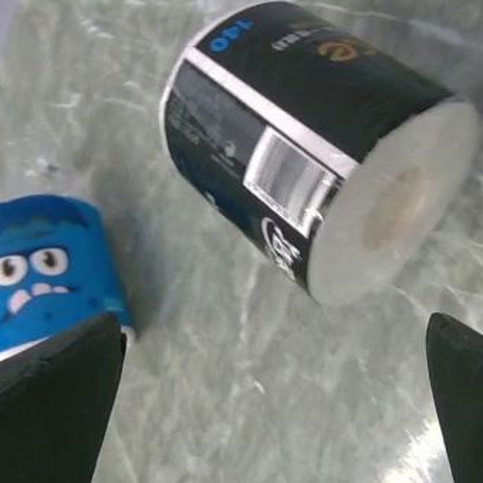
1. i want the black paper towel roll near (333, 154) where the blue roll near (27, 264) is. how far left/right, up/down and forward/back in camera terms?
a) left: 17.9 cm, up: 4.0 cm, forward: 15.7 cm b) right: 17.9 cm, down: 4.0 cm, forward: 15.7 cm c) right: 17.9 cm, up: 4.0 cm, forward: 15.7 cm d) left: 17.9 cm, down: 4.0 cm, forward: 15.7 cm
d
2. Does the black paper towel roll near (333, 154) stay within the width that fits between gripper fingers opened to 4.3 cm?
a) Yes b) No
b
